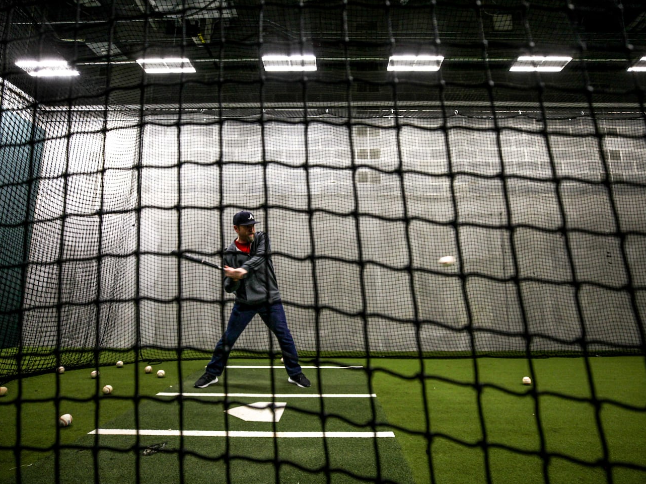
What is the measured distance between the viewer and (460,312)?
5.78m

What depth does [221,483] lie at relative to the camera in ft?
5.71

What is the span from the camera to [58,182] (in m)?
4.57

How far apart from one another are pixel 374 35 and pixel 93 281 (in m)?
4.38

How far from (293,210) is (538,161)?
210 inches

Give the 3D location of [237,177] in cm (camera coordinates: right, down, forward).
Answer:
(-133, -101, 618)

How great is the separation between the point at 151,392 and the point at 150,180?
365 centimetres

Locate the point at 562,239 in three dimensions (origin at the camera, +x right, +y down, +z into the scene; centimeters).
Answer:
(359, -3, 583)

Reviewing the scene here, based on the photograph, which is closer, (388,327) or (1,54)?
(1,54)

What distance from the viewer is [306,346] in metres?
5.66

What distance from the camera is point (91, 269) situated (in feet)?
14.4

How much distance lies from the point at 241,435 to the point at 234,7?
2181 mm

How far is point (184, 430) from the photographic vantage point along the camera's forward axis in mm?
2374

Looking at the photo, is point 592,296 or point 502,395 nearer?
point 502,395

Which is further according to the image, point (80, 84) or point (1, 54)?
point (80, 84)

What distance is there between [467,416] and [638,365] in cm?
328

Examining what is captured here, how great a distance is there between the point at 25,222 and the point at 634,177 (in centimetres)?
734

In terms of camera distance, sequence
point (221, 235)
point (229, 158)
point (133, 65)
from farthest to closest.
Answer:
point (229, 158) > point (133, 65) > point (221, 235)

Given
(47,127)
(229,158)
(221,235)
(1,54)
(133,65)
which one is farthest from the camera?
(229,158)

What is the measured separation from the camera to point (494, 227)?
6.48 feet

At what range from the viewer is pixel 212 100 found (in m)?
5.65

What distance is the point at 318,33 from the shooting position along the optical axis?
193 inches

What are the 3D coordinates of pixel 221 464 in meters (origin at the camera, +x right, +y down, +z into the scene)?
(-0.49, 1.08, 1.92)
